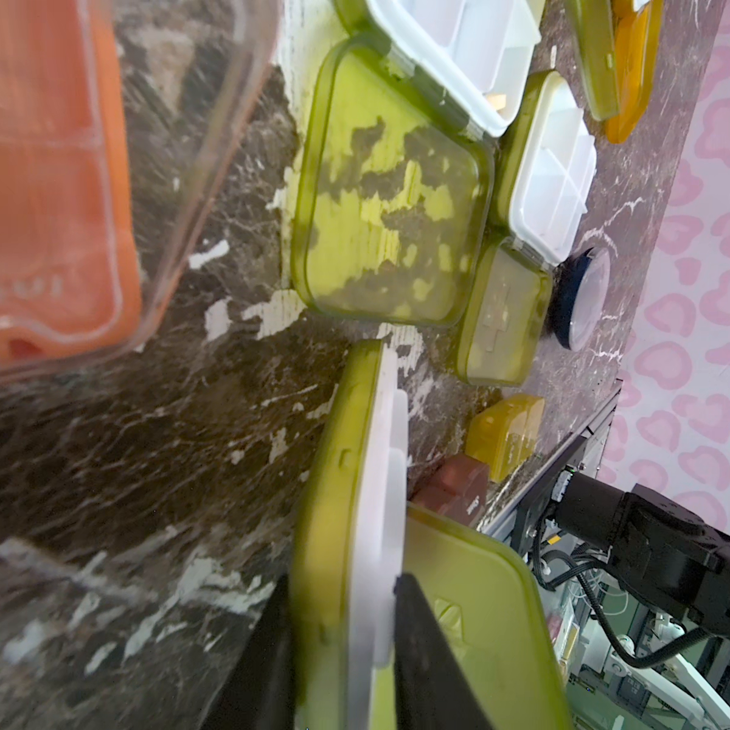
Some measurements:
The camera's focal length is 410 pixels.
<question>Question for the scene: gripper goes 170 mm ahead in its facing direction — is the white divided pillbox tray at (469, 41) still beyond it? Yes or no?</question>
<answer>No</answer>
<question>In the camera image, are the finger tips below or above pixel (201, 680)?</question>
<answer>Above</answer>
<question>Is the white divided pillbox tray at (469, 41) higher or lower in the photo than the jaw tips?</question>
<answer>Higher</answer>
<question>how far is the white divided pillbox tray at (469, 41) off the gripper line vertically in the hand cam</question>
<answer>Up: 113 mm</answer>
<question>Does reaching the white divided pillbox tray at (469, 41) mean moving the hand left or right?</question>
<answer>Right</answer>
